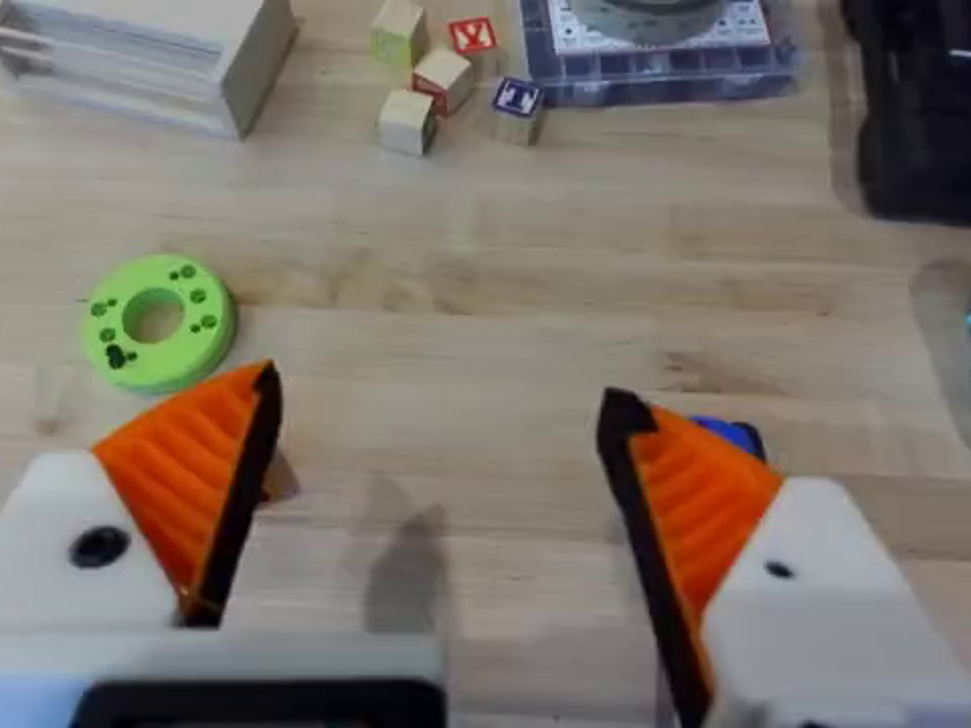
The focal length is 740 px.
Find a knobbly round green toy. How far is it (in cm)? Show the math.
Pixel: (154, 367)
Edge pixels: (106, 377), (209, 274)
Apparent span = sqrt((209 - 106)^2 + (377 - 274)^2) = 146 px
Real span: about 8.5 cm
Depth = focal length * real span / apparent span = 740 * 8.5 / 146 = 43.1 cm
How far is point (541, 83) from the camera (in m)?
0.50
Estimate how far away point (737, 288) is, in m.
0.47
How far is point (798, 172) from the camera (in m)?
0.50
